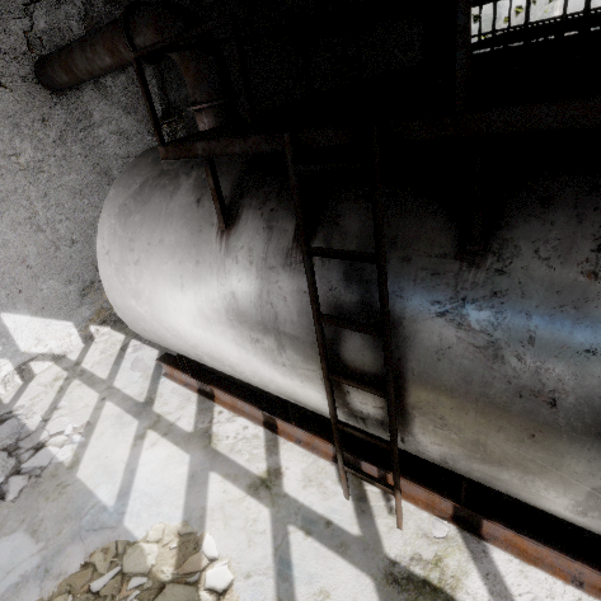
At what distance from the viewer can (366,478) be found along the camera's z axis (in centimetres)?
407

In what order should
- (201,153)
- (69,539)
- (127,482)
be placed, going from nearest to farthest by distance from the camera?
(201,153) → (69,539) → (127,482)

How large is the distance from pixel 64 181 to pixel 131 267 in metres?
3.98

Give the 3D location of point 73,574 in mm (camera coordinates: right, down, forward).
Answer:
(-2547, 3057, 4294)

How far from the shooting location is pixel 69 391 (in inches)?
284

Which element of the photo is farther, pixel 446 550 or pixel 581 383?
pixel 446 550

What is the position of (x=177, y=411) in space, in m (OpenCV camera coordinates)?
(-2.01, 1.78, 6.38)

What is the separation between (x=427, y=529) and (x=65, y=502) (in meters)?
4.52

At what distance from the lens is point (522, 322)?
268 cm

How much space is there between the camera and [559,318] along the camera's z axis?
2.57 meters

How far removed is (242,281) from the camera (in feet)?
13.3

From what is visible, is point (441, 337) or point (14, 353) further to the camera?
point (14, 353)

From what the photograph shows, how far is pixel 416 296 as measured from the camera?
305 cm

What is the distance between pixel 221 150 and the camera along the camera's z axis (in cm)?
314

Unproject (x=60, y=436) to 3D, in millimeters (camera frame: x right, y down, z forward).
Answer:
(-3908, 2198, 6223)

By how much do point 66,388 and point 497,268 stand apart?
757 centimetres

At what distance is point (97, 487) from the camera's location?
5.29 m

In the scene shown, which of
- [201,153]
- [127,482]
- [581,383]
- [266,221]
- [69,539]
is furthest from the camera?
[127,482]

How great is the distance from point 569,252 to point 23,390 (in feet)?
28.8

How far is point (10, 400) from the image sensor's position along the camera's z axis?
724cm

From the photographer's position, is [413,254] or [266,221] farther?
[266,221]

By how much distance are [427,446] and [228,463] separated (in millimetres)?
2863

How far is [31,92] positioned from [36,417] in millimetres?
5899
